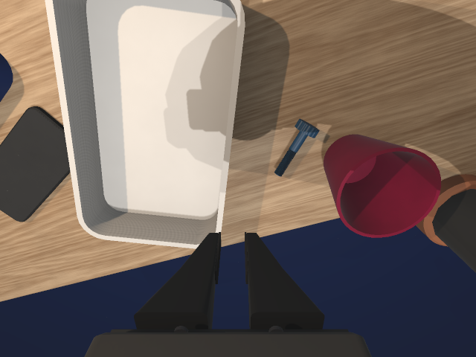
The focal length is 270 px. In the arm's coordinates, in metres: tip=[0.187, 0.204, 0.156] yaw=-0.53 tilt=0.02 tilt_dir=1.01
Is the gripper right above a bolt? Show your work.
Bolt: at (297, 143)
Spot straight below the gripper: (235, 152)
Offset right in the image ≈ 0.064 m
Offset up in the image ≈ 0.014 m
Image right, in the arm's axes = (cos(yaw), sin(yaw)) = (cos(-0.53), sin(-0.53)) = (0.863, -0.506)
Image up, in the arm's axes = (-sin(yaw), cos(yaw)) = (0.506, 0.863)
Move = offset right × image right + offset up × image up = 0.064 × (0.863, -0.506) + 0.014 × (0.506, 0.863) = (0.062, -0.020) m
Target = tip + move = (0.187, 0.204) + (0.062, -0.020) = (0.249, 0.184) m
Length of the move = √(0.062² + (-0.020)²) = 0.065 m
Lined up (within 0.02 m)? 0.065 ≥ 0.02, so no
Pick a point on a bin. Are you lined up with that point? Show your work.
Bin: at (148, 113)
Spot straight below the gripper: (235, 152)
Offset right in the image ≈ -0.091 m
Offset up in the image ≈ 0.044 m
Image right, in the arm's axes = (cos(yaw), sin(yaw)) = (cos(-0.53), sin(-0.53)) = (0.863, -0.506)
Image up, in the arm's axes = (-sin(yaw), cos(yaw)) = (0.506, 0.863)
Move = offset right × image right + offset up × image up = -0.091 × (0.863, -0.506) + 0.044 × (0.506, 0.863) = (-0.056, 0.084) m
Target = tip + move = (0.187, 0.204) + (-0.056, 0.084) = (0.131, 0.288) m
Length of the move = √((-0.056)² + 0.084²) = 0.101 m
Lined up (within 0.02 m)? 0.101 ≥ 0.02, so no
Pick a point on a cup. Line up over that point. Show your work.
Cup: at (380, 184)
Spot straight below the gripper: (235, 152)
Offset right in the image ≈ 0.153 m
Offset up in the image ≈ -0.028 m
Image right, in the arm's axes = (cos(yaw), sin(yaw)) = (cos(-0.53), sin(-0.53)) = (0.863, -0.506)
Image up, in the arm's axes = (-sin(yaw), cos(yaw)) = (0.506, 0.863)
Move = offset right × image right + offset up × image up = 0.153 × (0.863, -0.506) + (-0.028) × (0.506, 0.863) = (0.118, -0.102) m
Target = tip + move = (0.187, 0.204) + (0.118, -0.102) = (0.305, 0.102) m
Length of the move = √(0.118² + (-0.102)²) = 0.156 m
Already lined up (within 0.02 m)? 0.156 ≥ 0.02, so no
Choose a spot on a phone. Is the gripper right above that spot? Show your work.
Phone: at (31, 163)
Spot straight below the gripper: (235, 152)
Offset right in the image ≈ -0.226 m
Offset up in the image ≈ -0.008 m
Image right, in the arm's axes = (cos(yaw), sin(yaw)) = (cos(-0.53), sin(-0.53)) = (0.863, -0.506)
Image up, in the arm's axes = (-sin(yaw), cos(yaw)) = (0.506, 0.863)
Move = offset right × image right + offset up × image up = -0.226 × (0.863, -0.506) + (-0.008) × (0.506, 0.863) = (-0.199, 0.107) m
Target = tip + move = (0.187, 0.204) + (-0.199, 0.107) = (-0.012, 0.311) m
Length of the move = √((-0.199)² + 0.107²) = 0.226 m
Lined up (within 0.02 m)? 0.226 ≥ 0.02, so no
